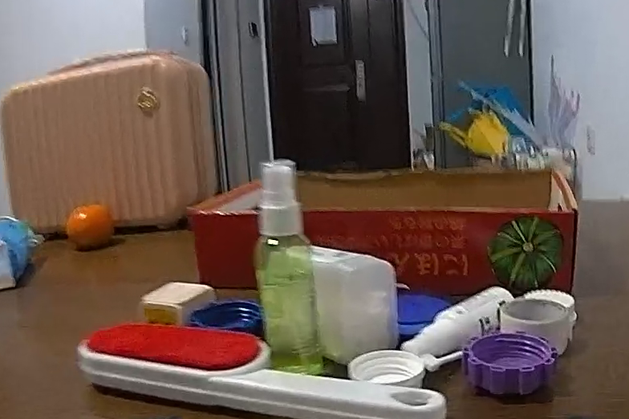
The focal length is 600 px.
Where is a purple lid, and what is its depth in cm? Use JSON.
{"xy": [501, 362], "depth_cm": 32.4}
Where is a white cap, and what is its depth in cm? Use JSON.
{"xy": [278, 206], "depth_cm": 33.0}
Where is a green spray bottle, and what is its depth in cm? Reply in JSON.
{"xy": [283, 254], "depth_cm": 33.6}
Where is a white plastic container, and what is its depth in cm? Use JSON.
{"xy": [355, 286], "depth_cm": 35.7}
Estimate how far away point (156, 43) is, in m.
2.875
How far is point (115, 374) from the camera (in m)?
0.334
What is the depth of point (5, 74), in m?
2.793
